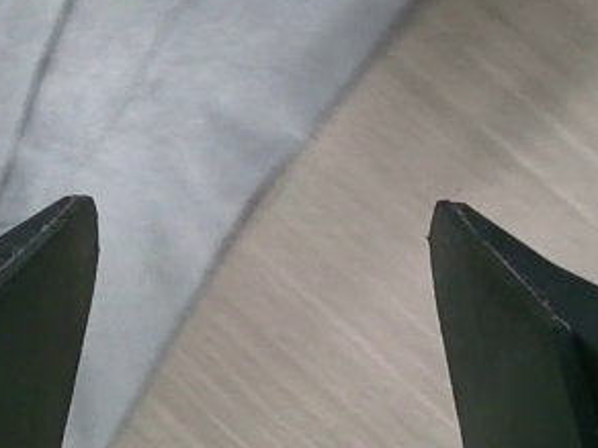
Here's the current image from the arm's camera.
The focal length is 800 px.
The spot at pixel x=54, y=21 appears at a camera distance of 9.7in.
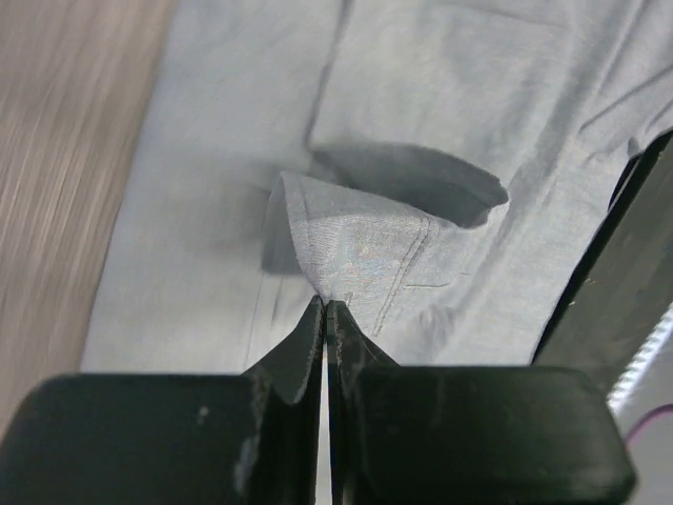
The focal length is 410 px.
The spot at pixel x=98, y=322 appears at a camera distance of 9.3in.
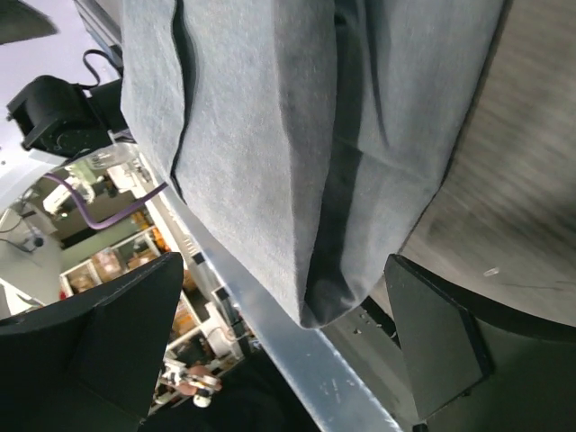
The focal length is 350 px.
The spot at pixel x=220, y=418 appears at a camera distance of 33.5in.
